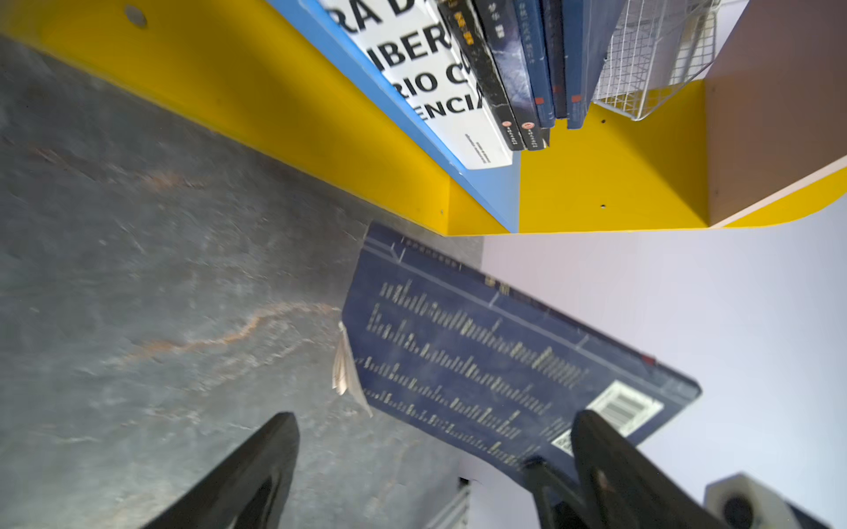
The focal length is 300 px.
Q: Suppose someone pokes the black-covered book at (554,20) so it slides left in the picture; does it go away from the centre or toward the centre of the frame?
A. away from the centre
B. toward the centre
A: B
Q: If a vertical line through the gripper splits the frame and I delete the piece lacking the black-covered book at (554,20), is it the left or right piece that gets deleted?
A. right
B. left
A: B
